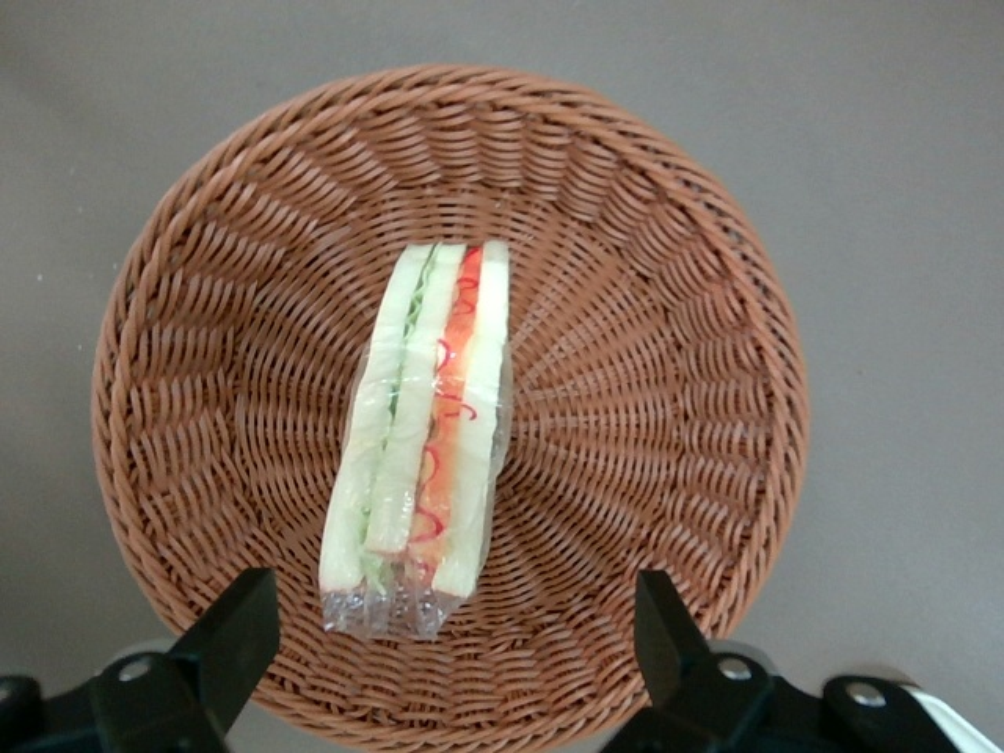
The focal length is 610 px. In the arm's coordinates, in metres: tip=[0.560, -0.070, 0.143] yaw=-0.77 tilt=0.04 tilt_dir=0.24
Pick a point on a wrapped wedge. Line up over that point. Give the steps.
Wrapped wedge: pixel (421, 432)
Going straight down, the gripper lands at: (464, 547)
Offset right in the picture ≈ -0.015 m
Offset up in the picture ≈ 0.031 m
Picture right, in the arm's axes = (cos(yaw), sin(yaw)) = (cos(-0.77), sin(-0.77)) = (0.718, -0.696)
Picture up, in the arm's axes = (-sin(yaw), cos(yaw)) = (0.696, 0.718)
Move = offset right × picture right + offset up × picture up = -0.015 × (0.718, -0.696) + 0.031 × (0.696, 0.718) = (0.011, 0.033) m
Target = tip + move = (0.560, -0.070) + (0.011, 0.033) = (0.571, -0.037) m
Distance to move = √(0.011² + 0.033²) = 0.035 m
Lined up before the move (within 0.02 m)? 0.035 ≥ 0.02, so no
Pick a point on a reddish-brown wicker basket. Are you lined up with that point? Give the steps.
Reddish-brown wicker basket: pixel (206, 314)
Going straight down, the gripper lands at: (464, 547)
Offset right in the picture ≈ -0.116 m
Offset up in the picture ≈ 0.070 m
Picture right, in the arm's axes = (cos(yaw), sin(yaw)) = (cos(-0.77), sin(-0.77)) = (0.718, -0.696)
Picture up, in the arm's axes = (-sin(yaw), cos(yaw)) = (0.696, 0.718)
Move = offset right × picture right + offset up × picture up = -0.116 × (0.718, -0.696) + 0.070 × (0.696, 0.718) = (-0.035, 0.131) m
Target = tip + move = (0.560, -0.070) + (-0.035, 0.131) = (0.525, 0.061) m
Distance to move = √((-0.035)² + 0.131²) = 0.136 m
Lined up (within 0.02 m)? 0.136 ≥ 0.02, so no
